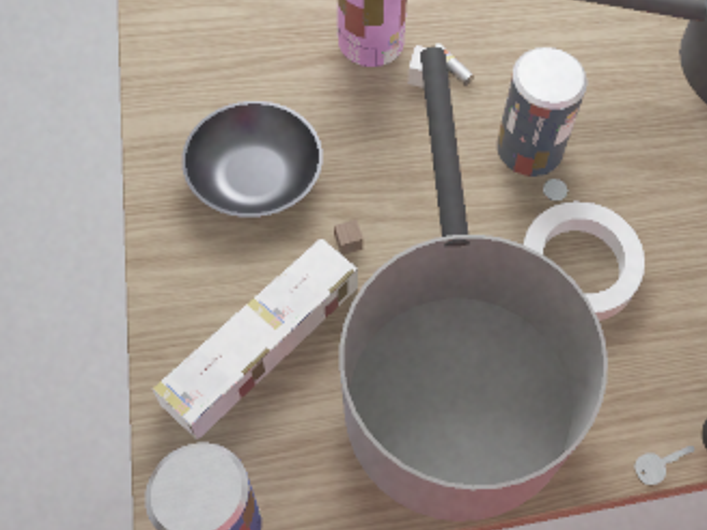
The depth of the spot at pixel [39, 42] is 2.062 m.
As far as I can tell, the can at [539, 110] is 0.839 m from the camera.
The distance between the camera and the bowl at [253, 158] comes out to 0.943 m.
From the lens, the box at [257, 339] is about 0.826 m away.
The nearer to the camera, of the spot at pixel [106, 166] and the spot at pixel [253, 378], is the spot at pixel [253, 378].
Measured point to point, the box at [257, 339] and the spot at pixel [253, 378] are 0.033 m apart.
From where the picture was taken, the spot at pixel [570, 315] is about 0.795 m away.
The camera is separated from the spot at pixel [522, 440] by 0.824 m.
